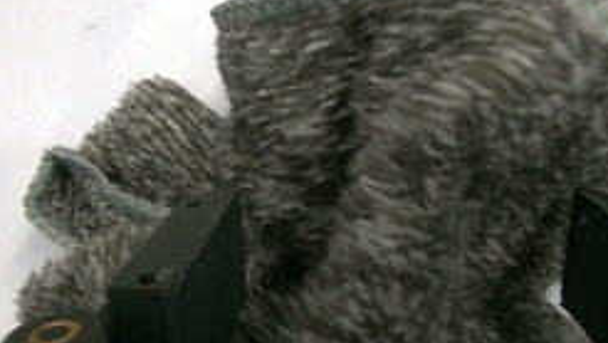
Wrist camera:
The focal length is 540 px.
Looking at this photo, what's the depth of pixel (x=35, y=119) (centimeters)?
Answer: 17.0
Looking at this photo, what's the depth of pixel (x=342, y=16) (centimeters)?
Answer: 9.6
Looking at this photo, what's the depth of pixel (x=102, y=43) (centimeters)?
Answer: 17.9
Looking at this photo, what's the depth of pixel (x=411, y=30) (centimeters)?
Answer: 7.7
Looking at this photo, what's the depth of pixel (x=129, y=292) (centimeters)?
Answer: 6.5
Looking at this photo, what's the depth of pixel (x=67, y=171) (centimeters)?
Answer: 12.6
